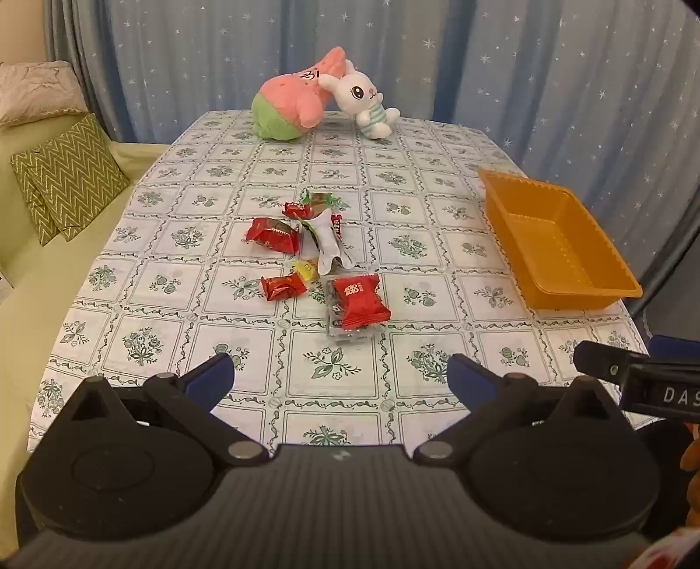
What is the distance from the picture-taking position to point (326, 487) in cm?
5.1

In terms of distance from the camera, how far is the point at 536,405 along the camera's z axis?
0.078m

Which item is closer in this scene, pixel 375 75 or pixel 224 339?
pixel 224 339

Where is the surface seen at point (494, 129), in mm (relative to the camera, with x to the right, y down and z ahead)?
(461, -445, 836)

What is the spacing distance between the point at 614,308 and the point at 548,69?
0.729 metres

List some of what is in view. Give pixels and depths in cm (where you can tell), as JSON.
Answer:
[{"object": "clear sachet", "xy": [336, 317]}, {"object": "pink-green plush", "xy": [290, 101], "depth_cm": 54.5}, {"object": "yellow candy", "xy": [305, 269], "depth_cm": 36.4}, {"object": "white bunny plush", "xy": [365, 99], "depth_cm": 58.9}, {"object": "empty orange plastic tray", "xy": [564, 244], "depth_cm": 46.6}, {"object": "white wrapper", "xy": [328, 241], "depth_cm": 37.8}]

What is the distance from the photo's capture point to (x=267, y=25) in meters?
0.744

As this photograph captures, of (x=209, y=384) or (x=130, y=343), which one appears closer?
(x=209, y=384)

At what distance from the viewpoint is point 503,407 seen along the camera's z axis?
7.3 centimetres

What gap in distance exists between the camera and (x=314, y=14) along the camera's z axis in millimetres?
706

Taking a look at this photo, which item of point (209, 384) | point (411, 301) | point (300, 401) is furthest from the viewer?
point (411, 301)

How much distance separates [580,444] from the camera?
5.0 cm

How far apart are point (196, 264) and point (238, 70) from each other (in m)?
0.804

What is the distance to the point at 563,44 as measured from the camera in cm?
57.5

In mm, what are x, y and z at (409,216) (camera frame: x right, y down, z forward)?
(101, -89, 471)

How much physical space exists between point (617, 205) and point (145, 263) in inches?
55.70

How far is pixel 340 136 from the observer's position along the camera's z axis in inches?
25.69

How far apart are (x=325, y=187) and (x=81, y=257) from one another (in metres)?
0.854
